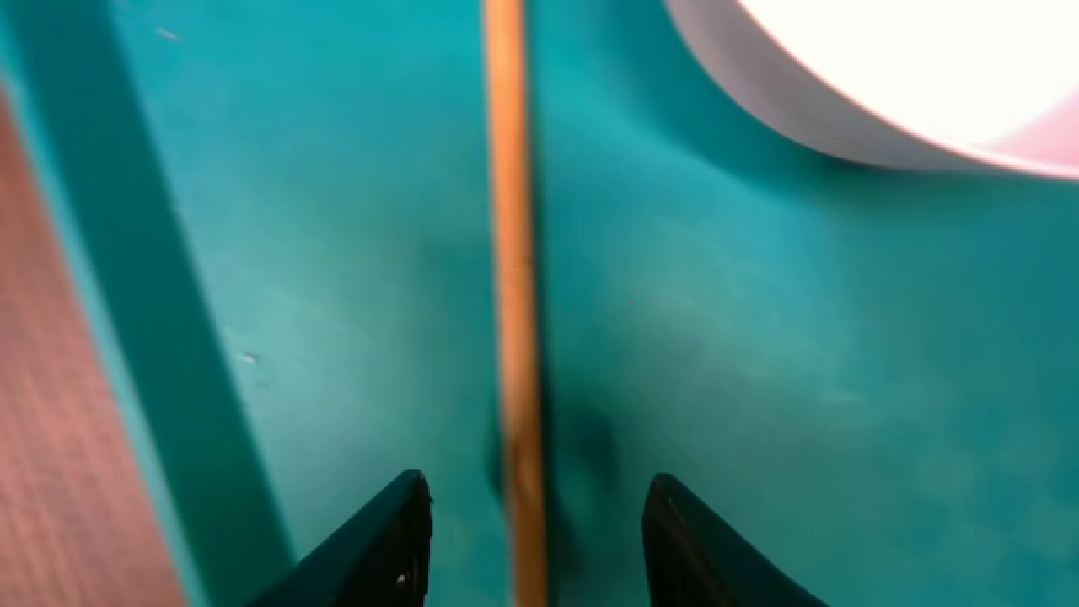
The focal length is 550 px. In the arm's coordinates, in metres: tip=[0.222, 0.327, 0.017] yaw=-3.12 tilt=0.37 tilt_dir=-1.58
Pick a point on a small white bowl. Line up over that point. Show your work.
Small white bowl: pixel (901, 83)
Going straight down, the gripper lands at: (533, 455)
Offset right in the image ≈ 0.073 m
Offset up in the image ≈ 0.077 m
Image right, in the arm's axes = (cos(yaw), sin(yaw)) = (cos(-3.12), sin(-3.12)) = (-1.000, -0.022)
Image up, in the arm's axes = (-sin(yaw), cos(yaw)) = (0.022, -1.000)
Move = offset right · image right + offset up · image up = 0.073 · (-1.000, -0.022) + 0.077 · (0.022, -1.000) = (-0.071, -0.079) m
New position = tip + move = (0.222, 0.327) + (-0.071, -0.079) = (0.151, 0.248) m
Distance to move = √((-0.071)² + (-0.079)²) = 0.106 m
Lined up before the move (within 0.02 m)? 0.106 ≥ 0.02, so no
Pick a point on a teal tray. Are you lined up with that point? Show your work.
Teal tray: pixel (811, 321)
Going straight down, the gripper lands at: (533, 455)
Offset right in the image ≈ 0.060 m
Offset up in the image ≈ 0.030 m
Image right, in the arm's axes = (cos(yaw), sin(yaw)) = (cos(-3.12), sin(-3.12)) = (-1.000, -0.022)
Image up, in the arm's axes = (-sin(yaw), cos(yaw)) = (0.022, -1.000)
Move = offset right · image right + offset up · image up = 0.060 · (-1.000, -0.022) + 0.030 · (0.022, -1.000) = (-0.059, -0.031) m
New position = tip + move = (0.222, 0.327) + (-0.059, -0.031) = (0.163, 0.296) m
Distance to move = √((-0.059)² + (-0.031)²) = 0.067 m
Lined up (within 0.02 m)? 0.067 ≥ 0.02, so no
